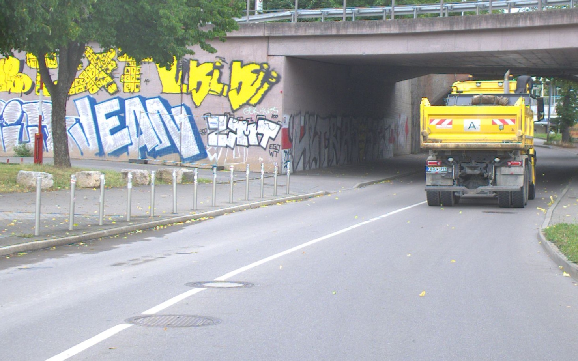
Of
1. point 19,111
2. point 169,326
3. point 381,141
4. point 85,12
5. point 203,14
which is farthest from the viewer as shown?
point 381,141

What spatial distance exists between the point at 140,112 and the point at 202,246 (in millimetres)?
33111

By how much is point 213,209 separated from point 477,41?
1852 centimetres

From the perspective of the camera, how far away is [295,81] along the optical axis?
166 feet

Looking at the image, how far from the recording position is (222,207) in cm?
3050

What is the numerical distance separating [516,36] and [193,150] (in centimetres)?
1425

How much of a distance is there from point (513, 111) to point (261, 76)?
1995cm

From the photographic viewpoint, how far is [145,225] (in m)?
24.5

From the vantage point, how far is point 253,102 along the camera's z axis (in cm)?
5140

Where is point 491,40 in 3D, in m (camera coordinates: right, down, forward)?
(6.79, -4.67, 45.35)

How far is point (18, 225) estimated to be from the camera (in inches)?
912

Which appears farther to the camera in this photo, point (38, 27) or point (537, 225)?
point (38, 27)

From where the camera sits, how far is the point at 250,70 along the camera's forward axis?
5136cm

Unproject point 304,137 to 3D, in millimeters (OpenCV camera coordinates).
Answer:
(608, -1674, 52240)

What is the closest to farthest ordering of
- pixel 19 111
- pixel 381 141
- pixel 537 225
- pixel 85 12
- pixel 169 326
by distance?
pixel 169 326, pixel 537 225, pixel 85 12, pixel 19 111, pixel 381 141

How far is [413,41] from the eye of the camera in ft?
156

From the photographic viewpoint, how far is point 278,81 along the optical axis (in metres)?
50.7

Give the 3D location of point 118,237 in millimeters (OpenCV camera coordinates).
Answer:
(-2844, 948, 22599)

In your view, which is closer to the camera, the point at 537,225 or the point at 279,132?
the point at 537,225

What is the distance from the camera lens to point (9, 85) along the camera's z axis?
55.3 m

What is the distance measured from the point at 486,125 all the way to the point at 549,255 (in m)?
12.6

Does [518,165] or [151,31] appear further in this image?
[151,31]

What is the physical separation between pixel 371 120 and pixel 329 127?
32.2 feet
